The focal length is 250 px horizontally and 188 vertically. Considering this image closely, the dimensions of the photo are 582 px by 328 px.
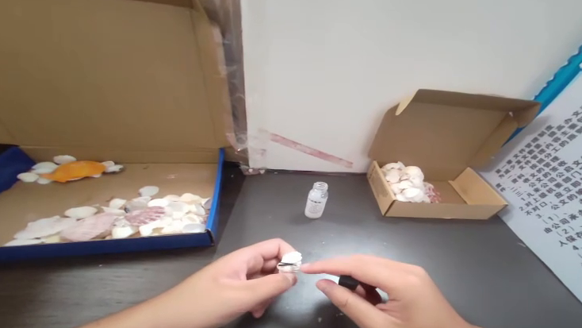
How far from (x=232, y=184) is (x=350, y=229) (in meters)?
0.197

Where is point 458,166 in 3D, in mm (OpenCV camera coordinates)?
(291, 4, 413)

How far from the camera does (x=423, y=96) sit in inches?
12.07

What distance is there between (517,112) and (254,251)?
1.353ft

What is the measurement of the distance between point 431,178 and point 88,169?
54.3cm

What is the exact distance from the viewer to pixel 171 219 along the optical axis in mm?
274

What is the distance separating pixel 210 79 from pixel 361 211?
29.8cm

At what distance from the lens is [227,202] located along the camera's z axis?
34.8 cm

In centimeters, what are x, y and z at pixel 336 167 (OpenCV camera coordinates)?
(7.8, 0.8, 42.3)

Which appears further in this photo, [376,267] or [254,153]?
[254,153]

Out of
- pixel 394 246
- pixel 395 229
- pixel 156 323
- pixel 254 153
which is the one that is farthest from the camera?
pixel 254 153

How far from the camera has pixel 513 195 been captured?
13.29 inches

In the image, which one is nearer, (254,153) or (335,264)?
(335,264)

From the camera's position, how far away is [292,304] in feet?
0.684

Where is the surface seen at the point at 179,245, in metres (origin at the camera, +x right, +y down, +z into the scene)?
(-0.123, 0.119, 0.273)

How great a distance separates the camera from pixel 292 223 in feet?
1.038

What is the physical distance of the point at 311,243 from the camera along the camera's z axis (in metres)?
0.283

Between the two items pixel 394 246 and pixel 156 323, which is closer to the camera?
pixel 156 323

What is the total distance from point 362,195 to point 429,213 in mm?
104

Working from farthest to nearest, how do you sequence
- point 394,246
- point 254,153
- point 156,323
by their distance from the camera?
point 254,153 → point 394,246 → point 156,323

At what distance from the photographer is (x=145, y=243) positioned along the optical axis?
0.275 m

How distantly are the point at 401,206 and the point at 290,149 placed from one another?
0.651 ft

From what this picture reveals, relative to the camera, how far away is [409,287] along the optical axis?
14.2 centimetres
